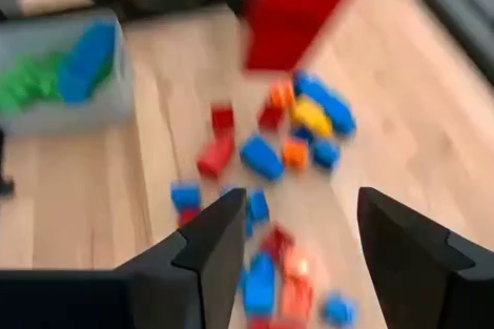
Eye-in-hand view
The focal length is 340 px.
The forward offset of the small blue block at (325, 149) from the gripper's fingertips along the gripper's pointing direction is 31.0cm.
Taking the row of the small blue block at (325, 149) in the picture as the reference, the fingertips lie below it.
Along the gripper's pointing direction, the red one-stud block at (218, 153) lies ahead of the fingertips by 30.6cm.
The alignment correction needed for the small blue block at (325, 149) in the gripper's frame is 6.0cm to the right and 10.8cm down.
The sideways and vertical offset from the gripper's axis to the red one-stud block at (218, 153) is 7.7cm to the left and 11.2cm down.
